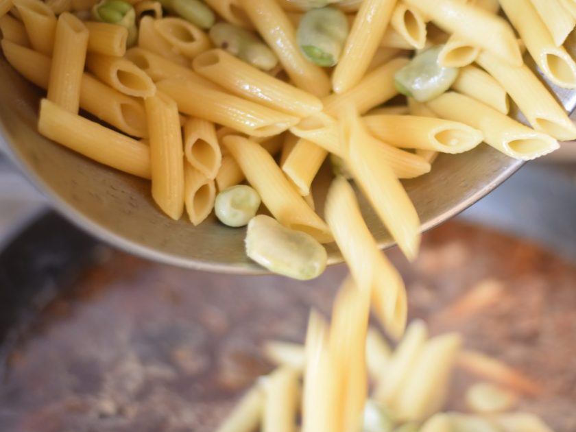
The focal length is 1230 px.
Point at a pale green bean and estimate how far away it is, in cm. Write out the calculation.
Location: (284, 249)
Edges: (246, 230), (324, 269)
Apparent span = √((324 - 246)² + (269 - 230)²) = 87 px
Real span ≈ 2.6 cm
Distance = focal length × real span / apparent span = 1230 × 2.6 / 87 = 36.8 cm
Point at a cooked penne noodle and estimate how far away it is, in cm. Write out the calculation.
Location: (366, 258)
Edges: (332, 184), (401, 332)
Apparent span = √((401 - 332)² + (332 - 184)²) = 163 px
Real span ≈ 5.1 cm
Distance = focal length × real span / apparent span = 1230 × 5.1 / 163 = 38.5 cm
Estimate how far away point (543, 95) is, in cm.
37.9
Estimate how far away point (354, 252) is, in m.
0.378
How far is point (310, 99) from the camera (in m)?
0.392
